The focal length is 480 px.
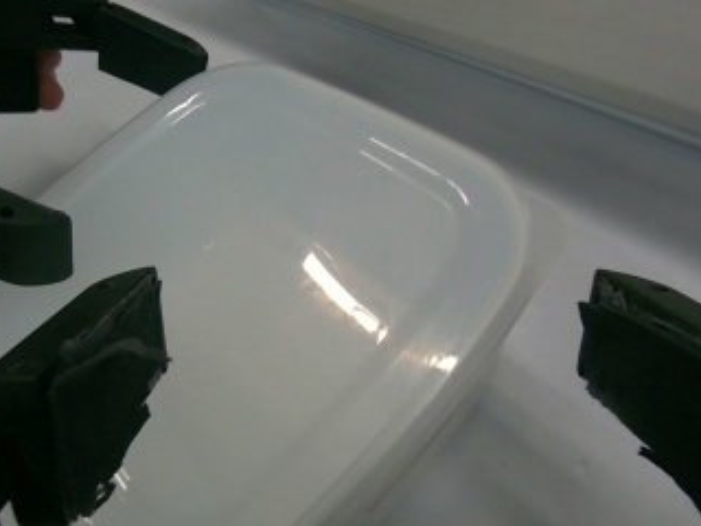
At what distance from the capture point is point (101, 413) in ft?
0.23

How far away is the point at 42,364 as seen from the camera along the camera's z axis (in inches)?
2.41

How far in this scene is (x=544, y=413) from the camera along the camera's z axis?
139 mm

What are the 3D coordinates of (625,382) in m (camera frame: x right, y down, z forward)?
(0.046, 0.020, 0.082)

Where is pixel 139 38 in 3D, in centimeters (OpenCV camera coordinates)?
(-7.6, -8.0, 16.6)

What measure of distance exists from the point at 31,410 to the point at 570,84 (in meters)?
0.20

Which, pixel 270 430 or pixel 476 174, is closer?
pixel 270 430

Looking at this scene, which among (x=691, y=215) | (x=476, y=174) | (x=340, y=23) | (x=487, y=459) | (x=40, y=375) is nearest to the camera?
(x=40, y=375)

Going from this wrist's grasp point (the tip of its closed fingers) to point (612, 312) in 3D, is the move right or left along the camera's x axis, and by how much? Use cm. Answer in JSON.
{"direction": "right", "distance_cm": 4.1}

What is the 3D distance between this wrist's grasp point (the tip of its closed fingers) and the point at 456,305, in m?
0.06

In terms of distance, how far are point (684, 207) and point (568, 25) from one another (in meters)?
0.09

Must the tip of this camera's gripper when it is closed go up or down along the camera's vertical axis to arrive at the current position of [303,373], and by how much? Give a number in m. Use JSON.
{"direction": "down", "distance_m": 0.031}

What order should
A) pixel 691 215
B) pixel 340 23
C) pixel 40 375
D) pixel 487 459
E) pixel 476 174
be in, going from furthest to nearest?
pixel 340 23 → pixel 476 174 → pixel 691 215 → pixel 487 459 → pixel 40 375

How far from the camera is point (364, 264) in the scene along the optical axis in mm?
176

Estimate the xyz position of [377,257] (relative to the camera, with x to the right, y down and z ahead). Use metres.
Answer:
(0.010, -0.002, 0.176)

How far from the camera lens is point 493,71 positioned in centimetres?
21.2

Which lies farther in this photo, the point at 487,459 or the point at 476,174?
the point at 476,174

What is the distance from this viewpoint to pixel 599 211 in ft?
0.55

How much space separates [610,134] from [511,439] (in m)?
0.12

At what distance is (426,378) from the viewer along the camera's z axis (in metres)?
0.15

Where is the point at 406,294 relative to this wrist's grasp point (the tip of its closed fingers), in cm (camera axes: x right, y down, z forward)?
(1.5, 0.5, 5.4)

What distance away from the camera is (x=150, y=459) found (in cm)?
15.3

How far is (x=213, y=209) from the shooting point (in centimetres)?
20.5

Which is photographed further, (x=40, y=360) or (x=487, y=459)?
(x=487, y=459)

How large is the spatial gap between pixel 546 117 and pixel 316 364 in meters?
0.14

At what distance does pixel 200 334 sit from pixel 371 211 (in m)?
0.08

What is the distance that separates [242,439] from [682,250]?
15.3 centimetres
